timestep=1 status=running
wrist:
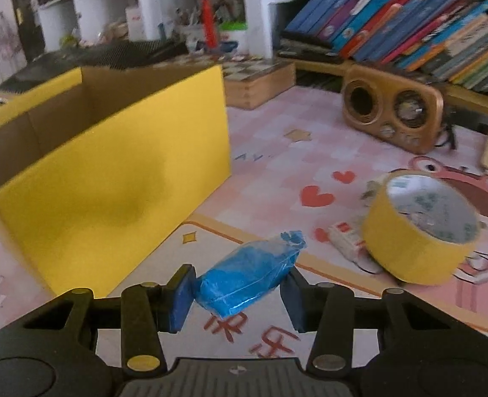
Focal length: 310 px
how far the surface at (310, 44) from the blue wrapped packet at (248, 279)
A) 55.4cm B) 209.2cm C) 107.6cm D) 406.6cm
A)
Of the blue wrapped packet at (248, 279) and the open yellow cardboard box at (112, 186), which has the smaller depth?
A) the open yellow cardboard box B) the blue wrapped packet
B)
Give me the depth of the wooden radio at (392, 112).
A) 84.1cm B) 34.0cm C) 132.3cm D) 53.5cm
B)
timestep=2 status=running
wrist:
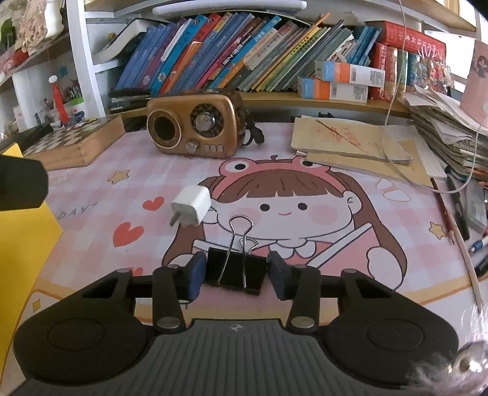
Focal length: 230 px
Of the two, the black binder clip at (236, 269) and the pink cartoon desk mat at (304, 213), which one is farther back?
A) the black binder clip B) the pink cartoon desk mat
B)
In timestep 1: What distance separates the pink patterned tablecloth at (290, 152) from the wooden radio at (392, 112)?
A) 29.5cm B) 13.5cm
B)
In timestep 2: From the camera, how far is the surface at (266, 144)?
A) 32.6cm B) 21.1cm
A)
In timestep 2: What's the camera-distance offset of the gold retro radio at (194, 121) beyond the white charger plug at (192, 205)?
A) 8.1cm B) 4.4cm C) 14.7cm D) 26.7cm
A)
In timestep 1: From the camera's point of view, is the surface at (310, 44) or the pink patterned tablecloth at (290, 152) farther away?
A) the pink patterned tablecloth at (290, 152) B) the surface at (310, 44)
B)
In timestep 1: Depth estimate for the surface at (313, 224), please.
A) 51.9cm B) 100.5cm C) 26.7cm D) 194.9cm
C)
